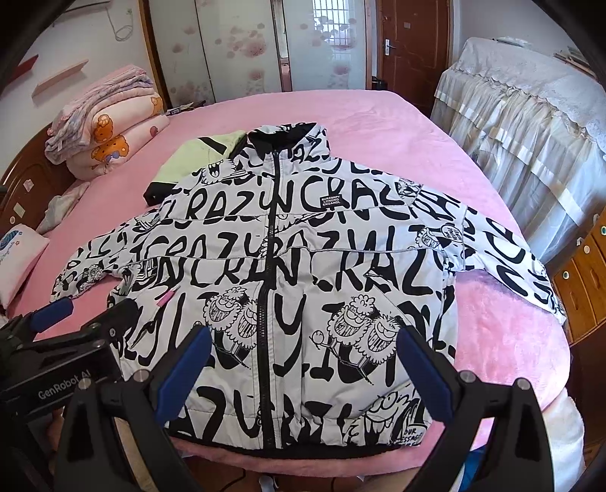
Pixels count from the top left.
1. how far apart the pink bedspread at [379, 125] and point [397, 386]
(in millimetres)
847
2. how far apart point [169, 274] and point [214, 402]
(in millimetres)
246
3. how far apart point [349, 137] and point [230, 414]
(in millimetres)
767
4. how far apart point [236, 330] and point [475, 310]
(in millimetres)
353
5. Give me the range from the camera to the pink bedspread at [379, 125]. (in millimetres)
733
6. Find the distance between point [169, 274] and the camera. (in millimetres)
372
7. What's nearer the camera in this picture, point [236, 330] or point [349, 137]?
point [236, 330]
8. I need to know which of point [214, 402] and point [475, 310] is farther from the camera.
point [475, 310]
